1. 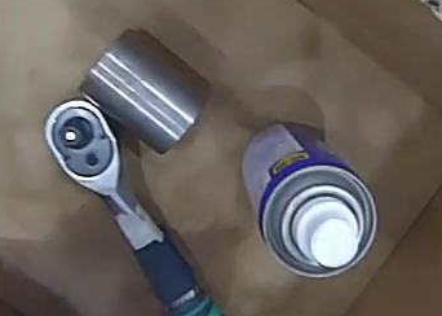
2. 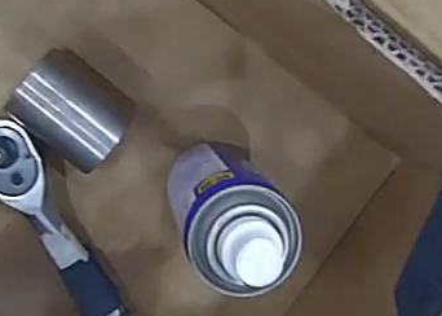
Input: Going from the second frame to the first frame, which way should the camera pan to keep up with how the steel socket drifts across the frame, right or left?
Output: right
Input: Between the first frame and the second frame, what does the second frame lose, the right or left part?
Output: left
